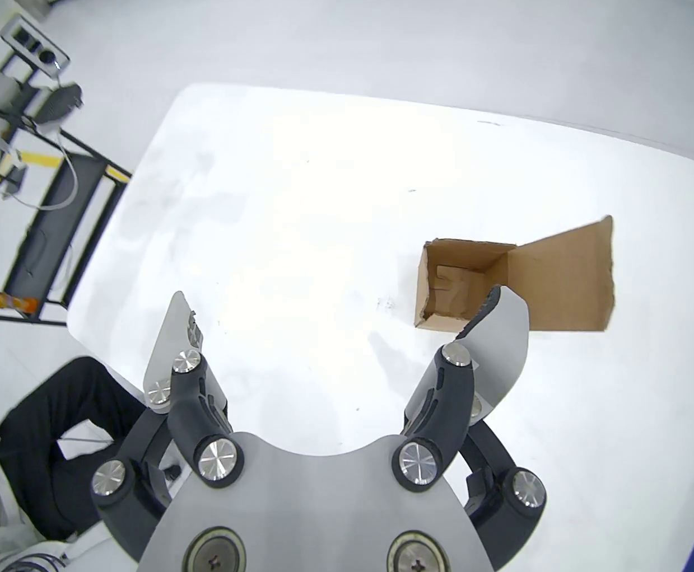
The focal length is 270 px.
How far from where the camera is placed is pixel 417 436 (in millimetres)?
64

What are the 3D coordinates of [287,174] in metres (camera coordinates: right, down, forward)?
(-0.110, -0.186, 0.445)

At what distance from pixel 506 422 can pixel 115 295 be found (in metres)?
0.655

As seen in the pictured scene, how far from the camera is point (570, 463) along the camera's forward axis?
0.960 feet

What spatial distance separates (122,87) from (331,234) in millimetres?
2284

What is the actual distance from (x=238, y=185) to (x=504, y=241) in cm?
43.3

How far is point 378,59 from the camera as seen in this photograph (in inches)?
49.39

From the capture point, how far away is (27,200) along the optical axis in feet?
5.062

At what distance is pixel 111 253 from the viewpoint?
494 millimetres

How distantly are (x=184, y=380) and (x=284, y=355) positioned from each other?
12.48 inches

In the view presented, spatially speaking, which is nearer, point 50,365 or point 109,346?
point 109,346

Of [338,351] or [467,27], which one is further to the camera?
[467,27]

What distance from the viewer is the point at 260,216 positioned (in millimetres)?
439

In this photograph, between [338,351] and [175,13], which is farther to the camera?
[175,13]

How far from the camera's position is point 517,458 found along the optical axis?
0.305m

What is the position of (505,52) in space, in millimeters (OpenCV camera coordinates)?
(708, -1038, 1146)

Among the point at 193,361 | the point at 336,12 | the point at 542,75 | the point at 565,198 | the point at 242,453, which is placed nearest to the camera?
the point at 242,453

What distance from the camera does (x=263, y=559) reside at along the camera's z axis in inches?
1.77

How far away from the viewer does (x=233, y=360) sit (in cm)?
39.7

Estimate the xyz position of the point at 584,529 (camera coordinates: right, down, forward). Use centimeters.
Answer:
(25.5, 26.0, 27.6)

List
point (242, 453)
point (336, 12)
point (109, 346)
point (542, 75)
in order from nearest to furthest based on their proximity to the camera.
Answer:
point (242, 453), point (109, 346), point (542, 75), point (336, 12)

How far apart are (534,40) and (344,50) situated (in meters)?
0.892

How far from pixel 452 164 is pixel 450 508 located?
1.379 feet
